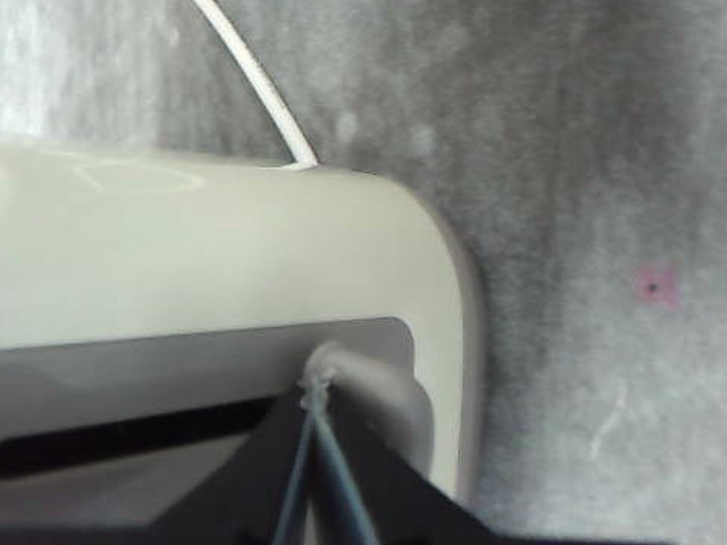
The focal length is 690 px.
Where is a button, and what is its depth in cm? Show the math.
Location: (363, 375)
Edge pixels: (315, 350), (435, 438)
Span in the image = √((435 - 315)² + (438 - 350)²) = 149 px
Physical span ≈ 3.0 cm
Distance = focal length × physical span / span in the image = 690 × 3.0 / 149 = 13.9 cm
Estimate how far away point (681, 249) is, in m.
0.152
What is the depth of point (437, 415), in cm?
17.1
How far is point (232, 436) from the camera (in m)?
0.132
